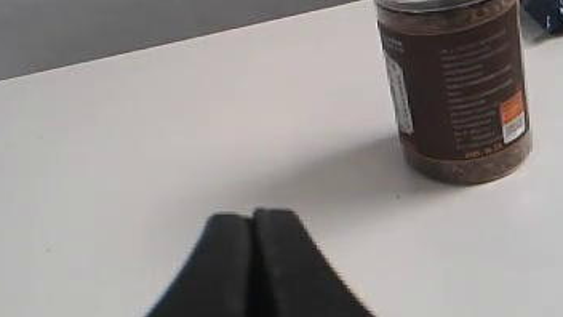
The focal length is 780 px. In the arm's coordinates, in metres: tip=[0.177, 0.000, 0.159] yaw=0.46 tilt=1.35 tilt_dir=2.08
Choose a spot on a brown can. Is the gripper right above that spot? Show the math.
Brown can: pixel (451, 55)
Spot straight below the gripper: below the image
Gap right in the image ≈ 0.072 m
Gap up in the image ≈ 0.243 m
Image right, in the arm's axes = (cos(yaw), sin(yaw)) = (cos(0.46), sin(0.46)) = (0.896, 0.444)
Image up, in the arm's axes = (-sin(yaw), cos(yaw)) = (-0.444, 0.896)
Move = gap right * image right + gap up * image up = 0.072 * (0.896, 0.444) + 0.243 * (-0.444, 0.896) = (-0.043, 0.250) m
Target = tip + move = (0.177, 0.000) + (-0.043, 0.250) = (0.134, 0.250) m
Length of the move = sqrt((-0.043)^2 + 0.250^2) = 0.254 m
Lined up (within 0.02 m)? 0.254 >= 0.02, so no
